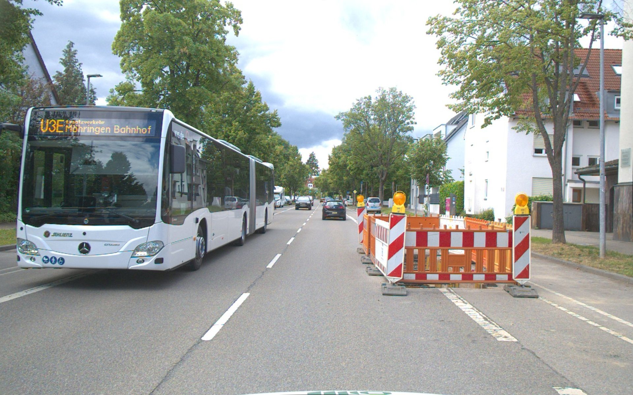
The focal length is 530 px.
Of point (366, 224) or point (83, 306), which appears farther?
point (366, 224)

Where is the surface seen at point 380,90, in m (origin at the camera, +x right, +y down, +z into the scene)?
(7.64, -12.93, 69.55)

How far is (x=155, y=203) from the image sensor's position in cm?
956

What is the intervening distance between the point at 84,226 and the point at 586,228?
25.3 m

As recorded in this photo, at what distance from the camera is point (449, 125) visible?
60841mm

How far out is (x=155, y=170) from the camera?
951 cm

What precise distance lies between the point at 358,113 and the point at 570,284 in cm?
5798

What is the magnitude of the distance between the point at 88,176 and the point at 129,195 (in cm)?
94

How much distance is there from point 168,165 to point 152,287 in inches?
80.9

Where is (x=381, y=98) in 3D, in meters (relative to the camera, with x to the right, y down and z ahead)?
(7.82, -11.95, 69.33)

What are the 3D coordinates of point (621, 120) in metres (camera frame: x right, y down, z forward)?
(10.88, -2.55, 19.31)

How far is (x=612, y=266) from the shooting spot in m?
12.0

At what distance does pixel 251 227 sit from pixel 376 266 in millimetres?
7857

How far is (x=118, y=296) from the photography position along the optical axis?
329 inches

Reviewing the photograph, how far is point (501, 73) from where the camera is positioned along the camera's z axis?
14.9m

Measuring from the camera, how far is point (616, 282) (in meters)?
10.4

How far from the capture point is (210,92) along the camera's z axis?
112 ft

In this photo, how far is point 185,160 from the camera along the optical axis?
31.2 feet

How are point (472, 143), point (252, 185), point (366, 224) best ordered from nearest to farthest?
point (366, 224) → point (252, 185) → point (472, 143)

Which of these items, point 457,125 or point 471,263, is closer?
point 471,263

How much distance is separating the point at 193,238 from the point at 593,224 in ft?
79.5

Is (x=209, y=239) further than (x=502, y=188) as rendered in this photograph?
No

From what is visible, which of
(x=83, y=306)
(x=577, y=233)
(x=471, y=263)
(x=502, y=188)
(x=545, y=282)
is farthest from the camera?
(x=502, y=188)
